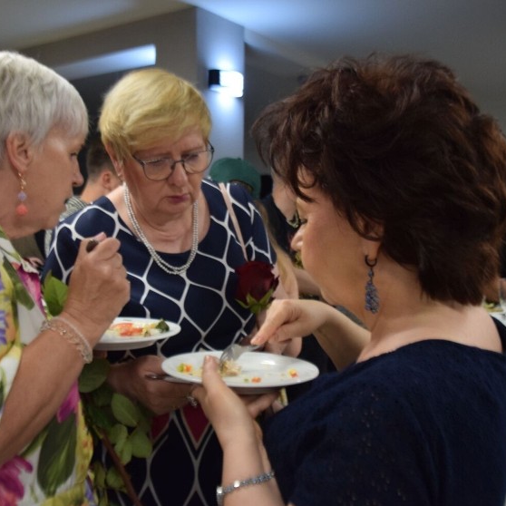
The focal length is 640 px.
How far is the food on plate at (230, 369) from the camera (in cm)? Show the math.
Edge pixels: (219, 367), (241, 367)
True span ≈ 4.2 cm
Apparent span = 241 - 219 = 22 px
Distance from the camera = focal length * true span / apparent span = 640 * 4.2 / 22 = 122.2 cm
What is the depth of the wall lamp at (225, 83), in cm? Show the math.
Edge pixels: (208, 83), (244, 83)
True span ≈ 32.0 cm
Apparent span = 244 - 208 = 36 px
Distance from the camera = focal length * true span / apparent span = 640 * 32.0 / 36 = 568.9 cm
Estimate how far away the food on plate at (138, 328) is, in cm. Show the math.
Edge pixels: (109, 327), (170, 328)
True span ≈ 12.3 cm
Apparent span = sqrt((170 - 109)^2 + (328 - 327)^2) = 61 px
Distance from the camera = focal length * true span / apparent span = 640 * 12.3 / 61 = 129.0 cm
